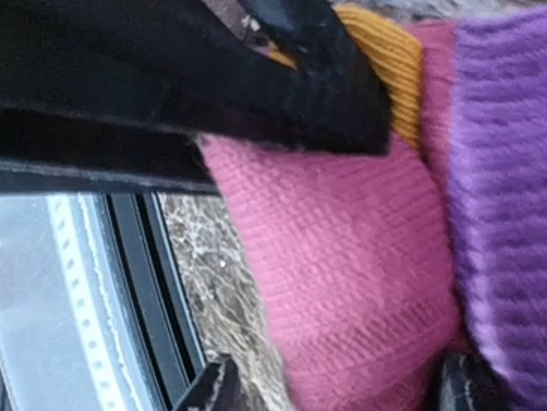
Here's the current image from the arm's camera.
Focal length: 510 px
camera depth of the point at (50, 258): 29 centimetres
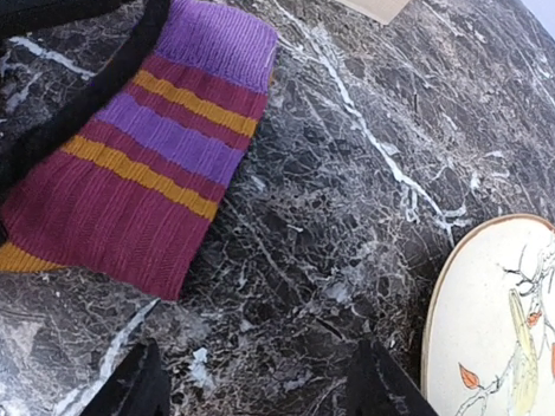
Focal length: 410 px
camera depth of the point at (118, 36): 20 centimetres
